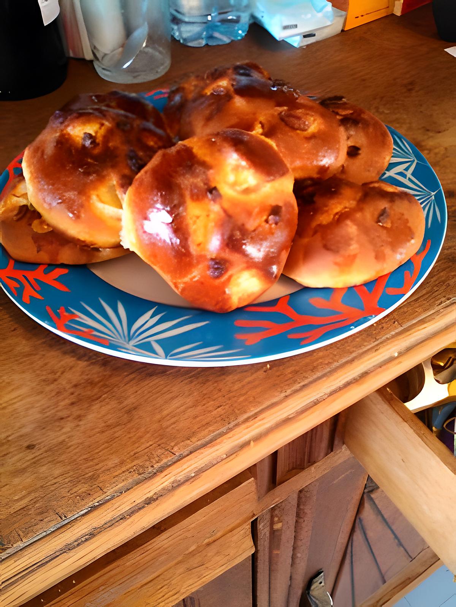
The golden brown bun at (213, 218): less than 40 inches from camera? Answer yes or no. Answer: Yes.
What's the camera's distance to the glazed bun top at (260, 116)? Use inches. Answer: 21.5 inches.
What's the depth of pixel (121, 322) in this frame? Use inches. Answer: 20.5 inches.
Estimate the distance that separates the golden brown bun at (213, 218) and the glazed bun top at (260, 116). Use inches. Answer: 3.8 inches.
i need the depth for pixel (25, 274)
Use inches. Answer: 21.3 inches.
